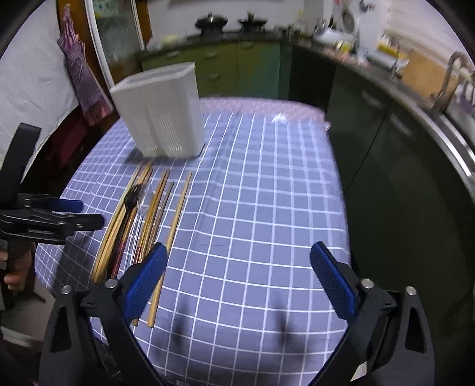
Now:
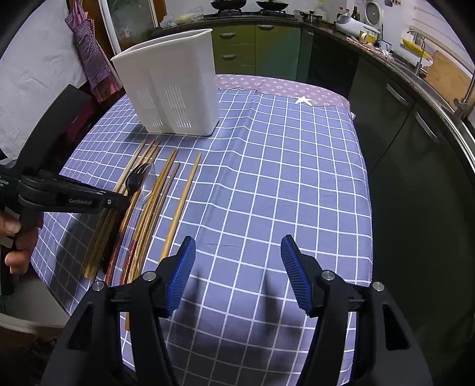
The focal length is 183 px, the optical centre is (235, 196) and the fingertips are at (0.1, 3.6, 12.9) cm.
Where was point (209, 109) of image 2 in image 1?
[196, 134]
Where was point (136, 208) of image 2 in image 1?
[138, 221]
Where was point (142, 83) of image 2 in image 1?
[138, 113]
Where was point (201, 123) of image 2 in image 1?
[190, 147]
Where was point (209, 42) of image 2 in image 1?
[193, 76]
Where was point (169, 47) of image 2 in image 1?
[161, 84]
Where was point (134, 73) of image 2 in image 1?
[131, 104]
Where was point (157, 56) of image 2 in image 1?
[151, 91]
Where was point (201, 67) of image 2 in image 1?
[188, 97]
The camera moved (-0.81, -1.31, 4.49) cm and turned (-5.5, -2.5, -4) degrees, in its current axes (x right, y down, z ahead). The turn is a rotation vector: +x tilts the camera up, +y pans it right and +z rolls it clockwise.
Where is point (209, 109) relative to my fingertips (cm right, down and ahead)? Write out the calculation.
Match in image 1: (196, 134)
Lens distortion: small
Without the rotation = (196, 134) rotated by (5.5, 2.5, 4) degrees = (208, 112)
Disparity in y = 112 - 109 = 3 px, too small to triangulate
Depth ~ 23.7 cm
Right of the camera ~ -3.8 cm
Down from the camera ~ -12.3 cm
Offset = (right, down, depth) - fingertips = (-3.8, -12.3, 23.7) - (0.1, 3.6, 12.9) = (-3.9, -15.9, 10.8) cm
Would closing now pinch that exact spot? no
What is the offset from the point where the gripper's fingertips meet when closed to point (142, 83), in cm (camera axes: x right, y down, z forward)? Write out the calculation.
Match in image 1: (138, 113)
Lens distortion: too large to triangulate
Depth ~ 19.8 cm
Right of the camera ~ -13.2 cm
Down from the camera ~ -15.9 cm
Offset = (right, down, depth) - fingertips = (-13.2, -15.9, 19.8) - (0.1, 3.6, 12.9) = (-13.3, -19.5, 6.9) cm
Would closing now pinch that exact spot? no
